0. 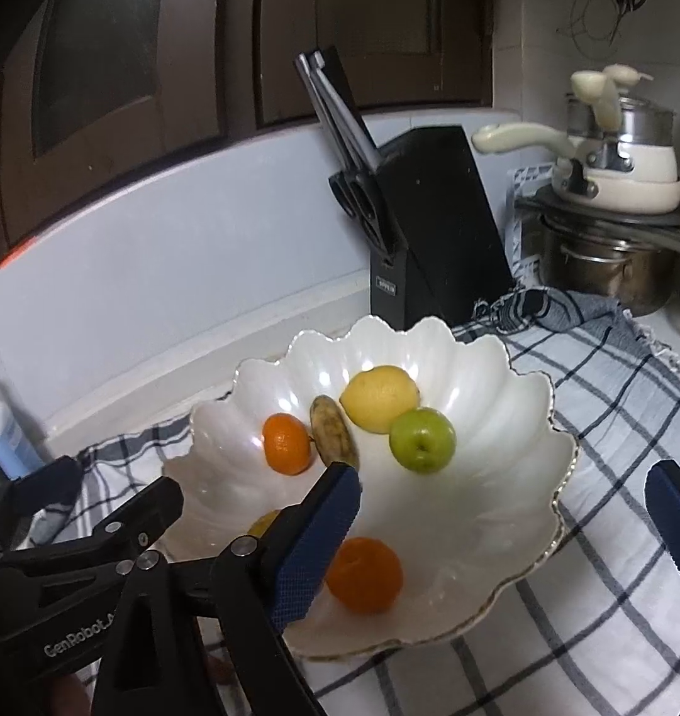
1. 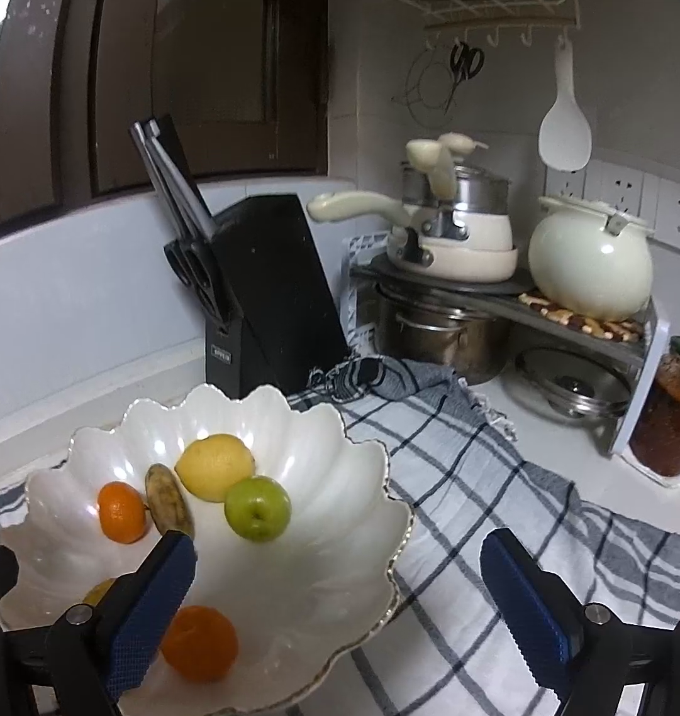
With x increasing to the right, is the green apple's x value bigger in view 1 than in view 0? No.
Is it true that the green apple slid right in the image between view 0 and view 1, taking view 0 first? No.
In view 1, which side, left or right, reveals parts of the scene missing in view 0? Right.
